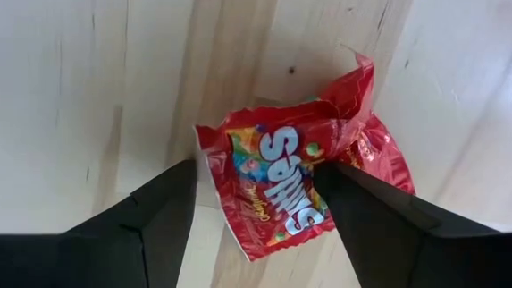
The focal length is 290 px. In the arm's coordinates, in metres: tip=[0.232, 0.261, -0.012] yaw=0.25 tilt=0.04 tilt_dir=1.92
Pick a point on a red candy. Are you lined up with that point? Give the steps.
Red candy: pixel (287, 181)
Going straight down, the gripper lands at: (268, 175)
Error right in the picture ≈ 0.005 m
Error up in the picture ≈ 0.006 m, ignoring height (the point only appears below the landing spot because of the viewpoint)
Picture right, in the arm's axes = (cos(yaw), sin(yaw)) = (cos(0.25), sin(0.25)) = (0.969, 0.247)
Picture up, in the arm's axes = (-sin(yaw), cos(yaw)) = (-0.247, 0.969)
Move = error right * picture right + error up * picture up = 0.005 * (0.969, 0.247) + 0.006 * (-0.247, 0.969) = (0.003, 0.007) m
New position = tip + move = (0.232, 0.261) + (0.003, 0.007) = (0.235, 0.268) m
Length of the move = sqrt(0.003^2 + 0.007^2) = 0.008 m
Lined up (within 0.02 m)? 0.008 < 0.02, so yes
